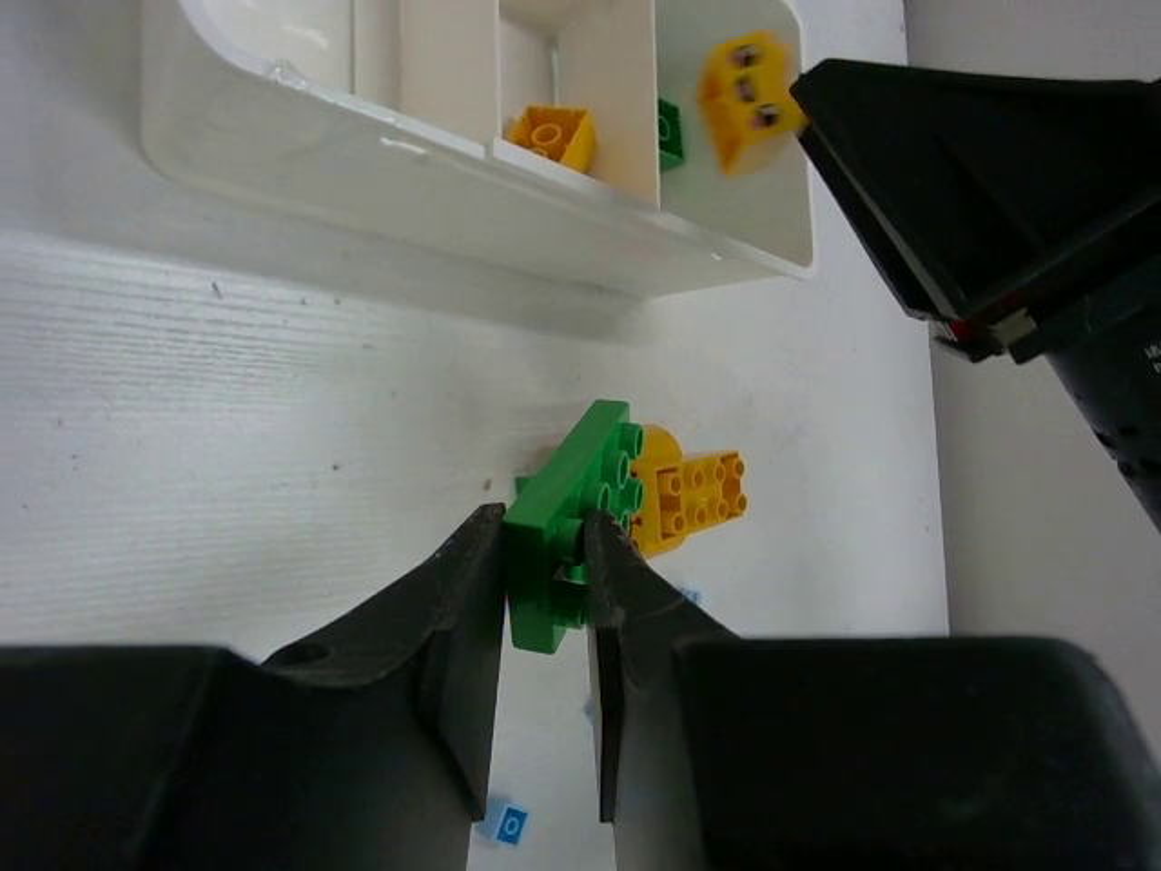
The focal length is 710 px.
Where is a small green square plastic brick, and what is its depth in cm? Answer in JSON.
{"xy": [583, 479], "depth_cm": 15.4}
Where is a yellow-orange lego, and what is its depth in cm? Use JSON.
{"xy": [557, 135], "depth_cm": 31.1}
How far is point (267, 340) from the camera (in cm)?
24.9
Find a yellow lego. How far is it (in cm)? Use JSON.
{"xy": [695, 494], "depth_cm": 30.6}
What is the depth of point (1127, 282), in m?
0.177
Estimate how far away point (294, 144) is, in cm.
19.7
